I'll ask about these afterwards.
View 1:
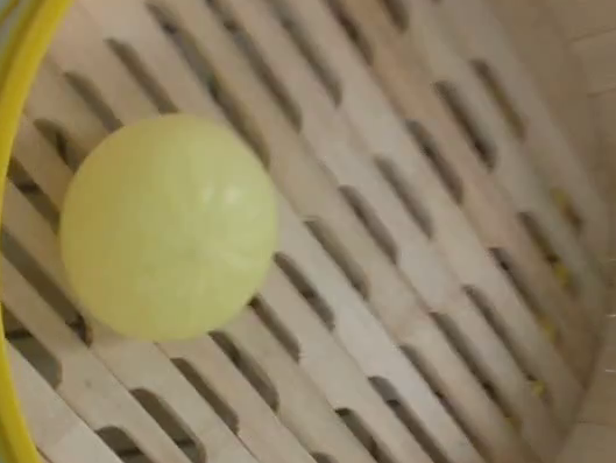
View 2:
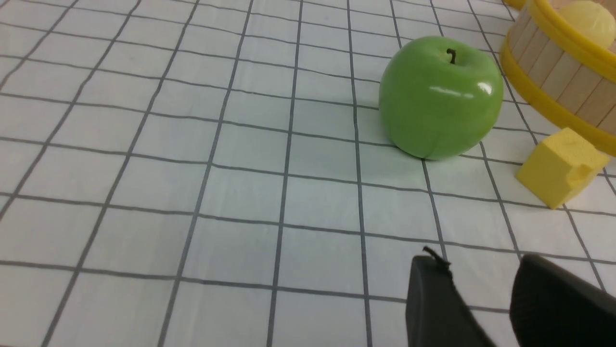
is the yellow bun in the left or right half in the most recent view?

Right.

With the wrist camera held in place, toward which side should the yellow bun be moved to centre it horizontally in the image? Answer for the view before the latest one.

Right.

